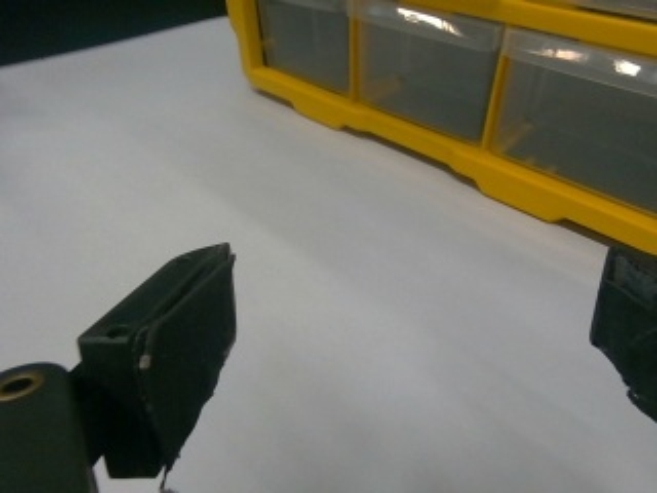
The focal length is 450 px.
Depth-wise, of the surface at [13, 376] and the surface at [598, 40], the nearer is the surface at [13, 376].
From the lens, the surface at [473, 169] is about 30.0 centimeters away.
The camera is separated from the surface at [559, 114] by 24.8 centimeters.
